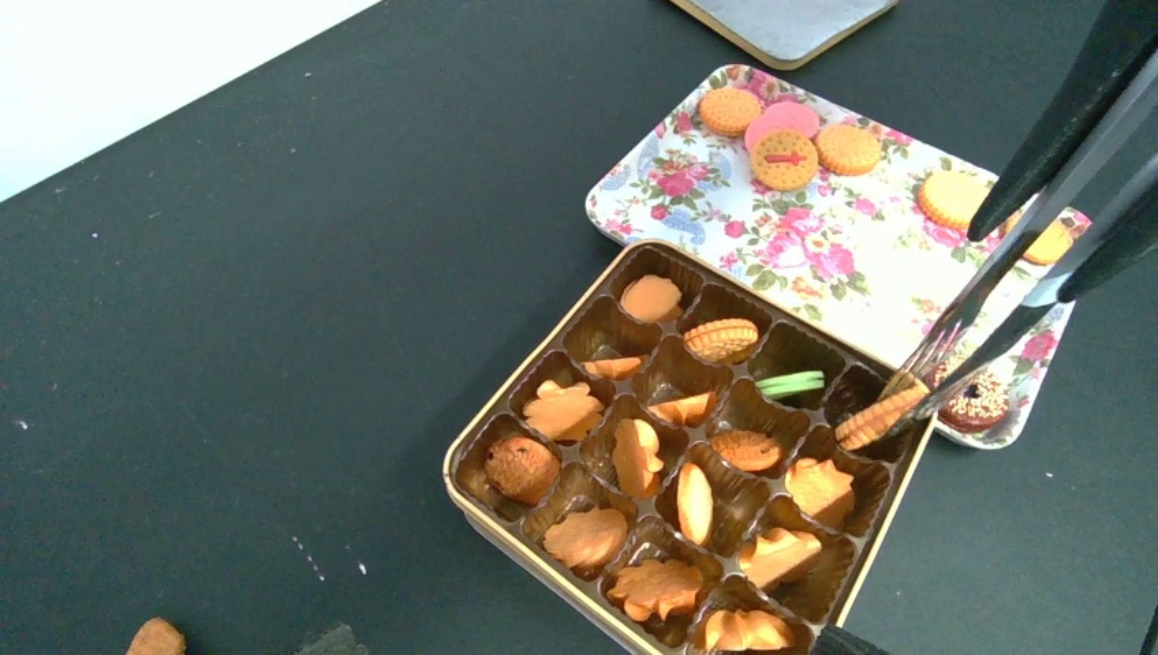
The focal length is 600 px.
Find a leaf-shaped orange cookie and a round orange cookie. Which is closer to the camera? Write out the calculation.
Leaf-shaped orange cookie: at (657, 586), depth ≈ 26.5 cm
Round orange cookie: at (785, 163), depth ≈ 42.8 cm
Compare the depths: 26.5 < 42.8
Closer to the camera: leaf-shaped orange cookie
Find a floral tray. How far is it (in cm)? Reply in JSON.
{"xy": [833, 246], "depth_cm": 40.4}
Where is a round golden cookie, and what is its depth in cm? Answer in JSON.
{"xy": [729, 105], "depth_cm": 46.1}
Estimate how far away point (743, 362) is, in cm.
31.6
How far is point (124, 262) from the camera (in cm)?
40.4
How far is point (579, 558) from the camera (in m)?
0.27
